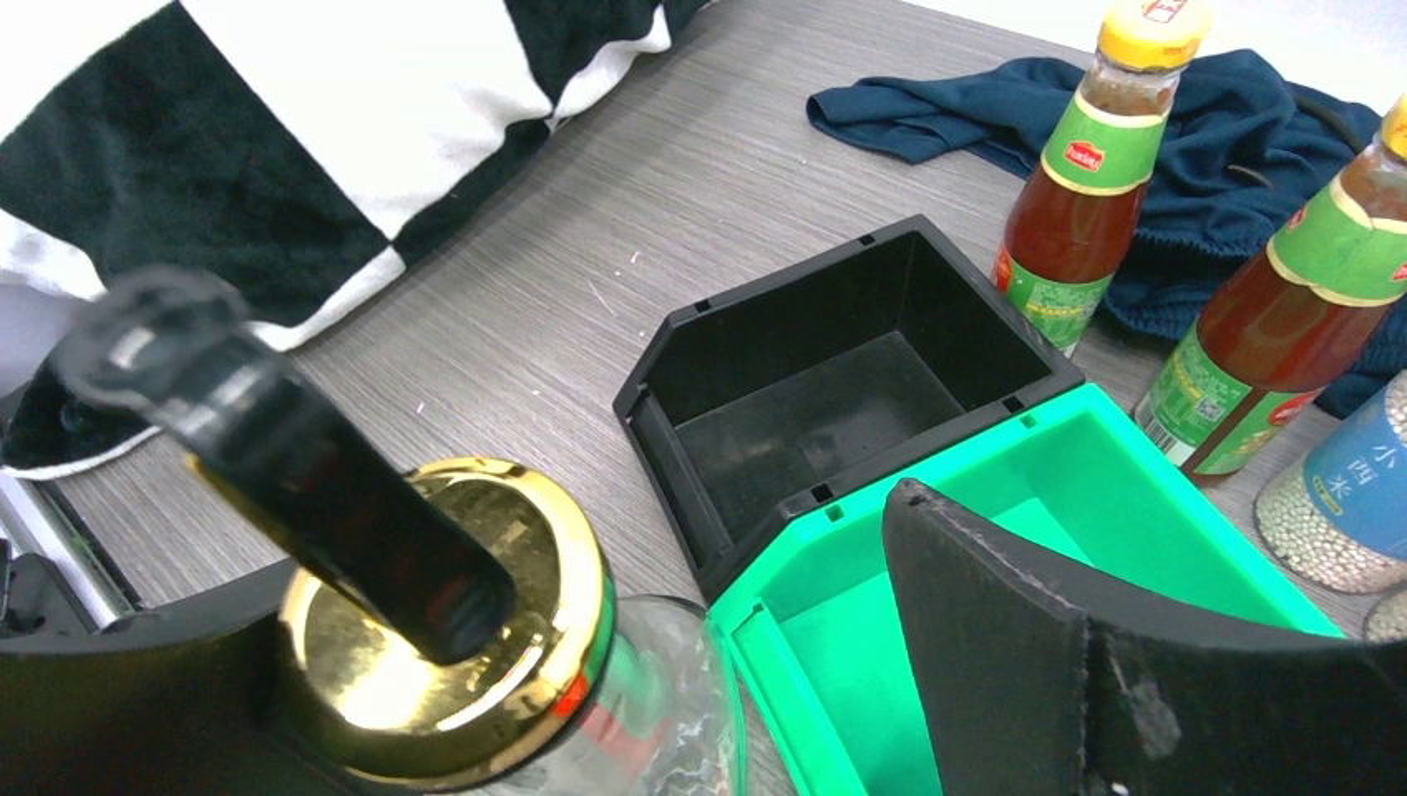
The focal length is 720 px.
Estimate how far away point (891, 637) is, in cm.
31.7
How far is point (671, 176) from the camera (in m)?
0.519
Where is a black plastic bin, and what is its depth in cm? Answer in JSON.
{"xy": [842, 365], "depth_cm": 40.5}
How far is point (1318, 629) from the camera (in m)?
0.231
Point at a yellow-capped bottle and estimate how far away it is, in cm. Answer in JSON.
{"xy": [1072, 219], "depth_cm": 29.8}
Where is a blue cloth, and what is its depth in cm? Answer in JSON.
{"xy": [1263, 131], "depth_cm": 37.7}
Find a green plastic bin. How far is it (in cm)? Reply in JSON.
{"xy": [1062, 473], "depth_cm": 31.8}
